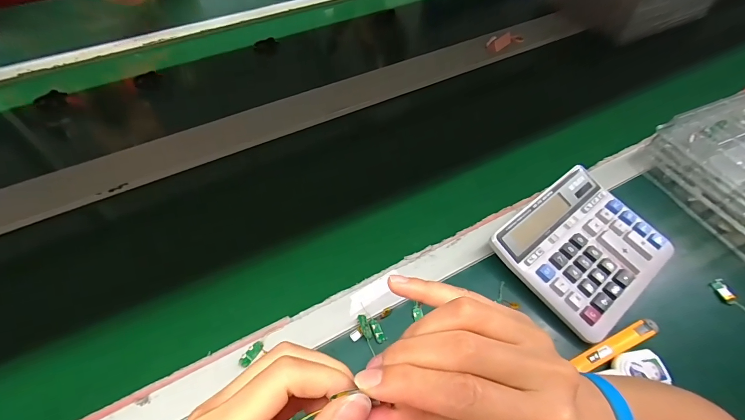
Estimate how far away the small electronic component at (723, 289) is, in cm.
42.7
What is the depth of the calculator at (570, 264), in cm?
43.4
